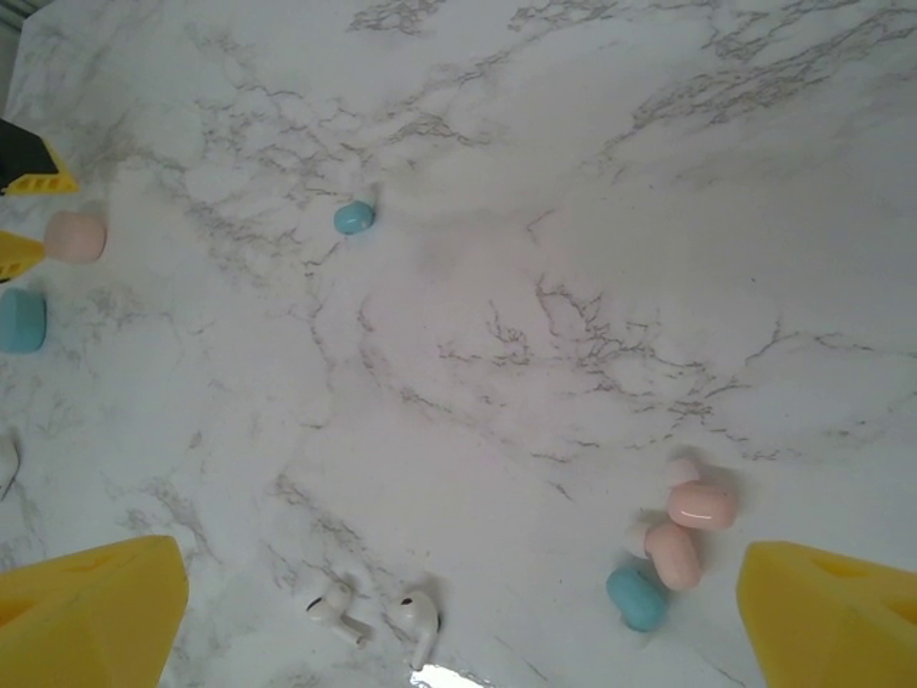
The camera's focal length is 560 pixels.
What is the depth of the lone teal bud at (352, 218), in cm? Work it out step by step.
Physical span ≈ 2.2 cm
Edge pixels: (335, 227), (372, 209)
Span in pixels = √((372 - 335)² + (227 - 209)²) = 41 px
Distance from the camera = focal length × physical span / span in pixels = 560 × 2.2 / 41 = 30.0 cm
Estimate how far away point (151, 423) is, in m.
0.386
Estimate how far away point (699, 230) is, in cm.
21.1
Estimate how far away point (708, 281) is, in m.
0.207
